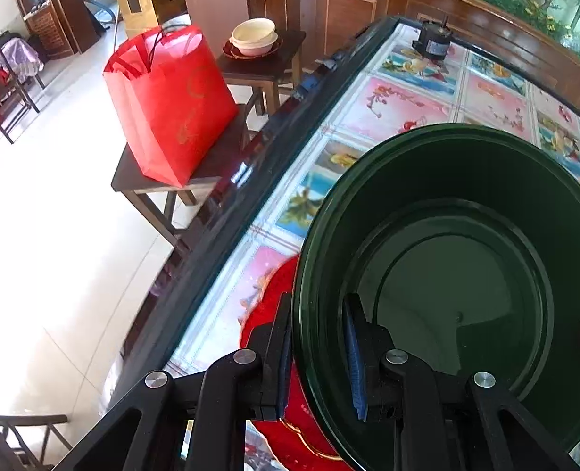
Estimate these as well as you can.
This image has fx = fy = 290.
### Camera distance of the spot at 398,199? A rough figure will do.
It's roughly 0.14 meters from the lens.

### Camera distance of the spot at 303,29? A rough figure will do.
It's roughly 1.18 meters from the lens.

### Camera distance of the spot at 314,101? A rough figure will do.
It's roughly 0.34 meters from the lens.

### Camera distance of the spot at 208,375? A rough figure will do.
It's roughly 0.07 meters from the lens.

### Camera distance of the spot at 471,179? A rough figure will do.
It's roughly 0.14 meters from the lens.

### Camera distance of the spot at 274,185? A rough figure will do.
It's roughly 0.29 meters from the lens.

